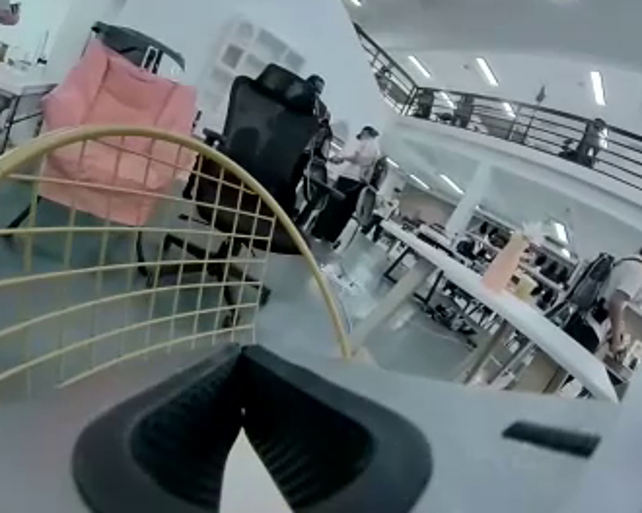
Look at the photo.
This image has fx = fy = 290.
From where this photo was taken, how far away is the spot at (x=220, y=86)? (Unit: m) Around 2.72 metres.
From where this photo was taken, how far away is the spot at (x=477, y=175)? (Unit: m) Around 5.22 metres.
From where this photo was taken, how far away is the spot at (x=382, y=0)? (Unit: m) Around 6.44 metres.
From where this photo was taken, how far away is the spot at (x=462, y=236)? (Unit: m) Around 5.43 metres.
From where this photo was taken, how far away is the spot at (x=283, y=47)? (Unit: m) Around 2.87 metres.
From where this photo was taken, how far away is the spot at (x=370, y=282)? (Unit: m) Around 3.44 metres.
